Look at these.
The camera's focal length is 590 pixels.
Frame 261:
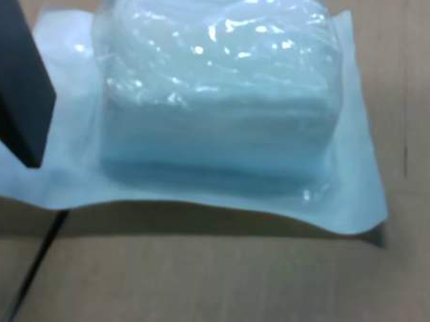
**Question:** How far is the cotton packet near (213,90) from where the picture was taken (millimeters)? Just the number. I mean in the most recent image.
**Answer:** 117

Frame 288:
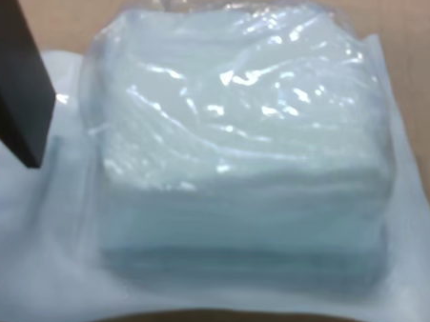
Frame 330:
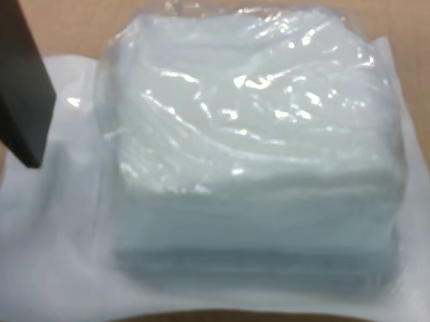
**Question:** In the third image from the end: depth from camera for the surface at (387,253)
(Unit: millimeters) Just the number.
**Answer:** 119

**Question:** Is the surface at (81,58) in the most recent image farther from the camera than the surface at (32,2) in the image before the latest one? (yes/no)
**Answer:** No.

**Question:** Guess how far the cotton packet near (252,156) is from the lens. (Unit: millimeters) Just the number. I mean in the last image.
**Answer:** 94

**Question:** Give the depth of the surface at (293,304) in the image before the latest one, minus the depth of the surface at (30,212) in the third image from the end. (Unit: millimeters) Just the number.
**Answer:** -27

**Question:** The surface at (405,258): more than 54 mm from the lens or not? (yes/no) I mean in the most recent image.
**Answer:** Yes.

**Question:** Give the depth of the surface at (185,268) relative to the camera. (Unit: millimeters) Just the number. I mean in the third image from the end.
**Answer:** 116

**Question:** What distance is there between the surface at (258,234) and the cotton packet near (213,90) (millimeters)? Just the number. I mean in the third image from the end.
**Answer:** 31

